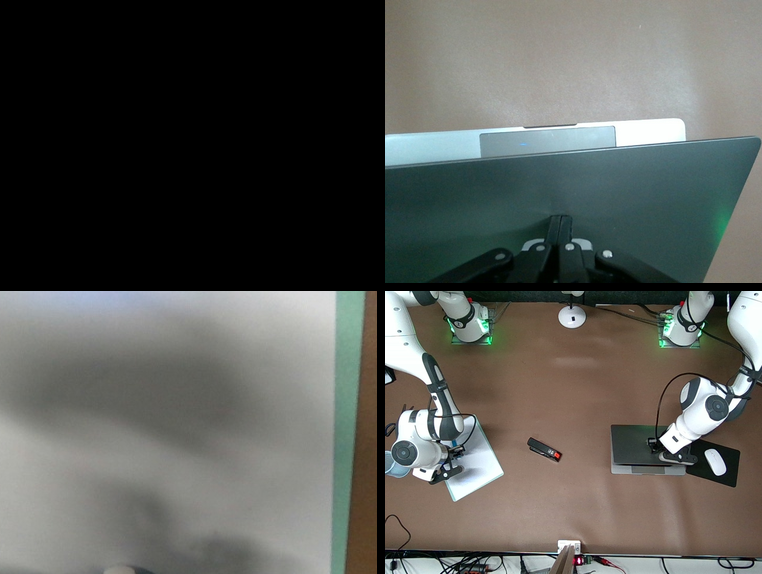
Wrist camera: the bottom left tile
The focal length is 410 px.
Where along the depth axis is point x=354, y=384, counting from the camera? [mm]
140 mm
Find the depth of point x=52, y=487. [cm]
14.3 cm
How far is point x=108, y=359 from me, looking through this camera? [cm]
13.3 cm
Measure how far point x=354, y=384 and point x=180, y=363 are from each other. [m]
0.058 m
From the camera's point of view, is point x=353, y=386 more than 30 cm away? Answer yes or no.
no
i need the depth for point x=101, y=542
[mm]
150 mm
